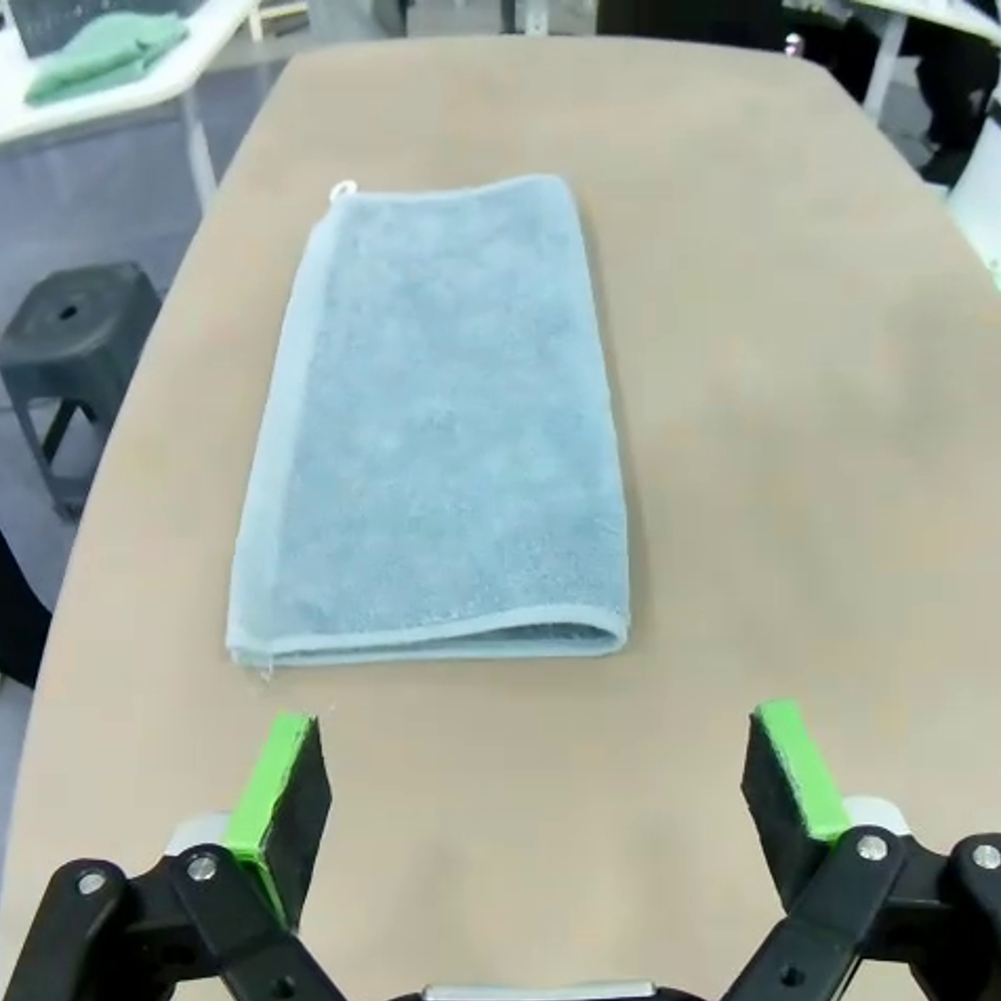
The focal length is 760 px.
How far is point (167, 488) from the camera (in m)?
0.353
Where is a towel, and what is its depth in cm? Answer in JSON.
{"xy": [438, 514], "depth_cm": 34.8}
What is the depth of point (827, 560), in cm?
34.4
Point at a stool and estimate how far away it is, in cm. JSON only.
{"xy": [72, 341], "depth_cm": 109.0}
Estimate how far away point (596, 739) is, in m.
0.290
